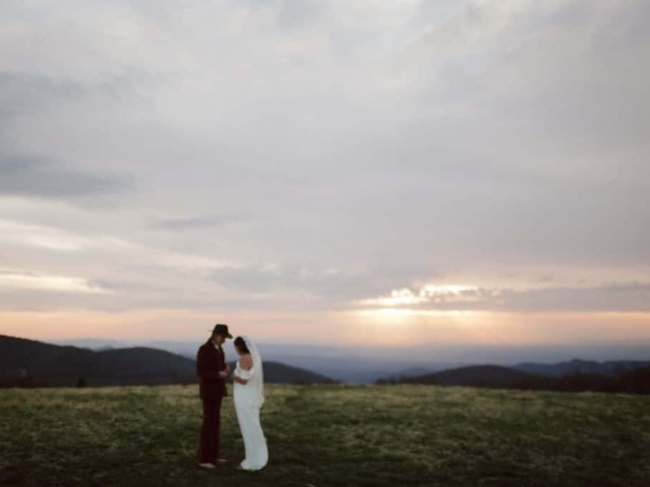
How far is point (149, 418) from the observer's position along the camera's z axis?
57.7 ft

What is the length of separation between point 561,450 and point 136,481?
12065mm

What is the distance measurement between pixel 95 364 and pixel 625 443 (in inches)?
1994

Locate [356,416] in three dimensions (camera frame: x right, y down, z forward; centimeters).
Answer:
(124, 690, 1956)

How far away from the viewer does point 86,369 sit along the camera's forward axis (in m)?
45.5

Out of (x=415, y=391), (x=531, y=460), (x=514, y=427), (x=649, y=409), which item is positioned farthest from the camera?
(x=415, y=391)

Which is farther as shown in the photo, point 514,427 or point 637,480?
point 514,427

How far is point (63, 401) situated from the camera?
1997cm

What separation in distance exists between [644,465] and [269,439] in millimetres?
10543

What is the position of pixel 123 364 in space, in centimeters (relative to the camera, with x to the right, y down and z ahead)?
(-2439, 1458, 5824)

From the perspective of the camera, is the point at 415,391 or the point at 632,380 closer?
the point at 415,391

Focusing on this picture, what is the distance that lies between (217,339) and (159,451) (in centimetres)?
362

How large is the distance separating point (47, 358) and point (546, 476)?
26189mm

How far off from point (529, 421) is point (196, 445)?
12.8 m

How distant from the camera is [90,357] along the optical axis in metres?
51.7

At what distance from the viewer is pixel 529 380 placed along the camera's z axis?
42.7m

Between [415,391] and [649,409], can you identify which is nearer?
[649,409]

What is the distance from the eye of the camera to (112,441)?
14.1 m

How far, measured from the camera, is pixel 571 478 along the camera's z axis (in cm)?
1217

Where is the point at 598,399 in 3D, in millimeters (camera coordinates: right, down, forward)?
(13751, 7872, 25043)

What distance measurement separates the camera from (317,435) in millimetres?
16043

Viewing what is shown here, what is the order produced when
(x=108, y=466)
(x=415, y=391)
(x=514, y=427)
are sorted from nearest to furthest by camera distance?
(x=108, y=466), (x=514, y=427), (x=415, y=391)

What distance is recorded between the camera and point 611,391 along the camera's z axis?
34.4 m
